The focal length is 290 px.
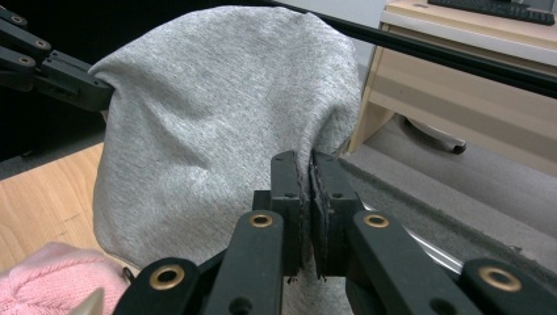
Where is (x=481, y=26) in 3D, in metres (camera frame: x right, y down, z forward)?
(0.689, -0.442, 0.958)

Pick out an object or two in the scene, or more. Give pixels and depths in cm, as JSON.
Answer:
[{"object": "pink hat", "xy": [59, 278], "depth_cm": 14.6}]

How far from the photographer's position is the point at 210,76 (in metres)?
0.176

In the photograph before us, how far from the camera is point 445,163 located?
1527mm

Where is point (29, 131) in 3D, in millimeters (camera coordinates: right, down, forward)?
(-1079, -111, 1231)

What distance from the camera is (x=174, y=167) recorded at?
179mm

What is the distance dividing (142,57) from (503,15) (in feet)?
4.502

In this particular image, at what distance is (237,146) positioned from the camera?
16.2 cm

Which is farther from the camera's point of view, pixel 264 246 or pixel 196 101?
pixel 196 101

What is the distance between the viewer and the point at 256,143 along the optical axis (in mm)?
158

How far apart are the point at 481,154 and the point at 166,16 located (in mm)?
1839

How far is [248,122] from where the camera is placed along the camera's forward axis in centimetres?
16.4

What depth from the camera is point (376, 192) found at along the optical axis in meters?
1.331

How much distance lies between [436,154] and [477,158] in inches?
9.03

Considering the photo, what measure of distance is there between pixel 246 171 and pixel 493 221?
1.472 metres

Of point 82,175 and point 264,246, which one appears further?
point 82,175

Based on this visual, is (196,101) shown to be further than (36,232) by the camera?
No

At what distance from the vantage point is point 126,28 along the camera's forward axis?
4.121ft
